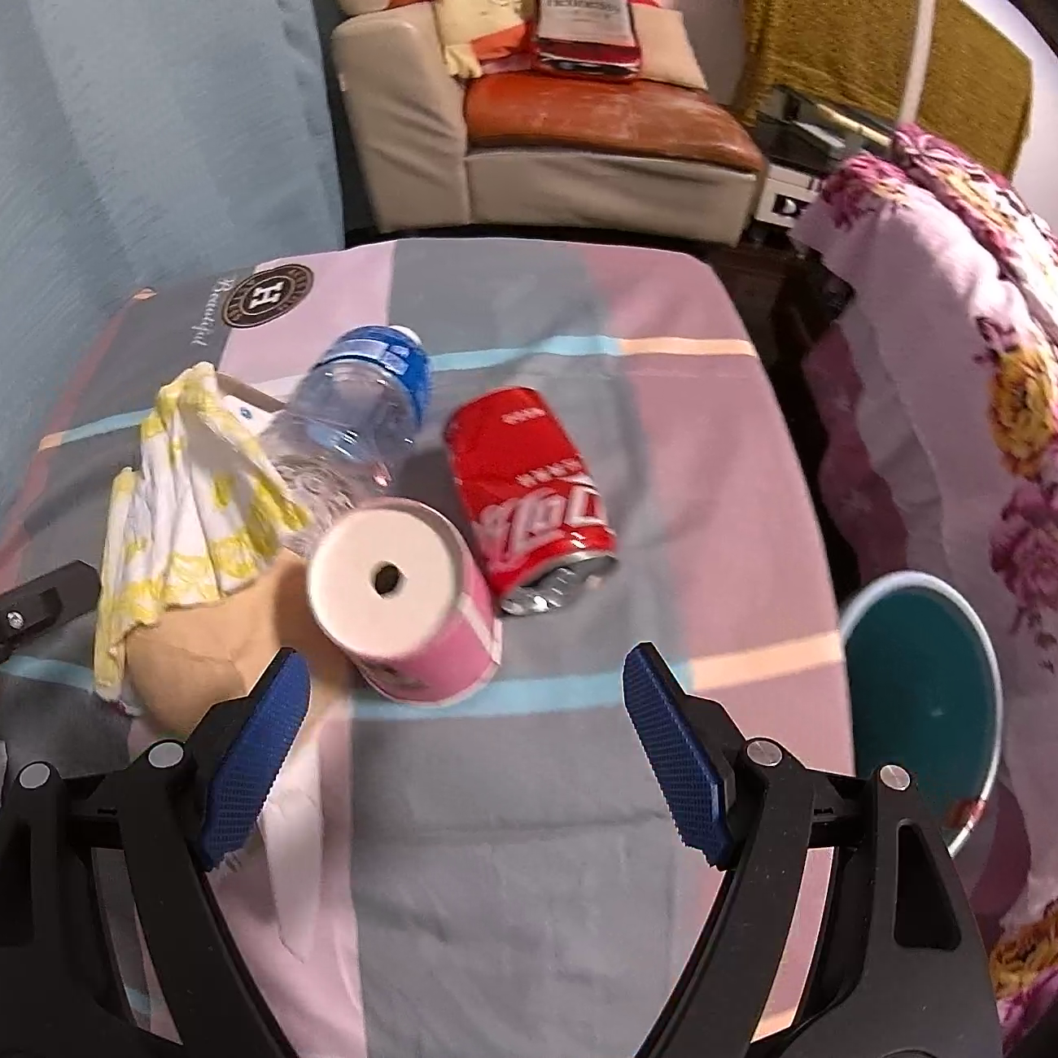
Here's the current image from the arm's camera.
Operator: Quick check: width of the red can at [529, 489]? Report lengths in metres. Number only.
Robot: 0.056
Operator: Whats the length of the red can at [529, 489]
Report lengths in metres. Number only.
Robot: 0.101
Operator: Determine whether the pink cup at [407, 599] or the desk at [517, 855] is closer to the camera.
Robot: pink cup
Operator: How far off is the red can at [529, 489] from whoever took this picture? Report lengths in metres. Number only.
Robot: 0.207
